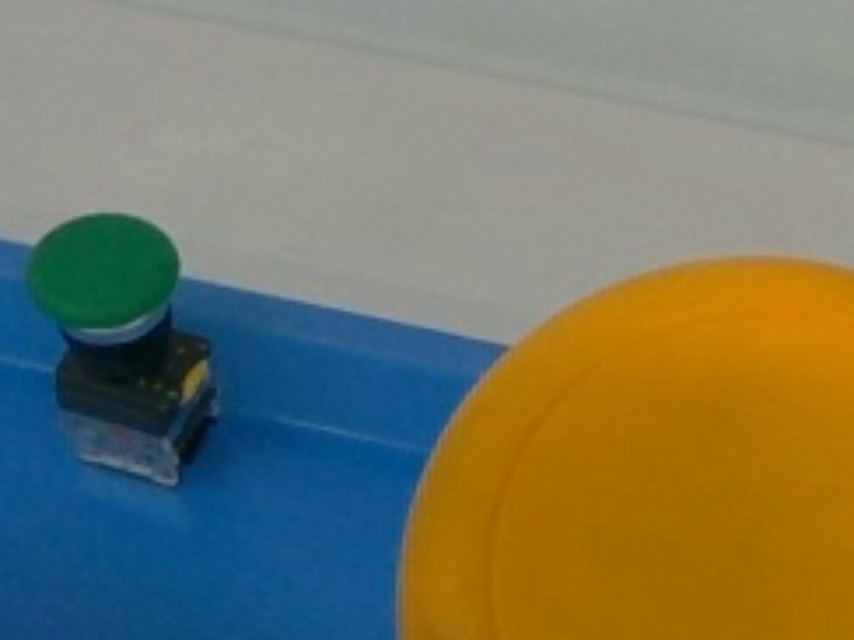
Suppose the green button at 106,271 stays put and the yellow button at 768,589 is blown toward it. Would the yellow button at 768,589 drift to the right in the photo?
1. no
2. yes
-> 1. no
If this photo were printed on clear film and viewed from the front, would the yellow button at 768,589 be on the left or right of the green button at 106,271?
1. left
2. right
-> 2. right
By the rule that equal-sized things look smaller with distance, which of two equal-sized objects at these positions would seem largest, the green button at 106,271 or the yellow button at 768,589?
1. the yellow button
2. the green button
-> 1. the yellow button
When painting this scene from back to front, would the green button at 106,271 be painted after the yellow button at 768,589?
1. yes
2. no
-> 2. no
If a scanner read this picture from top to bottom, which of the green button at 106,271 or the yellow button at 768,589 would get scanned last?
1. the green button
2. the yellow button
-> 2. the yellow button
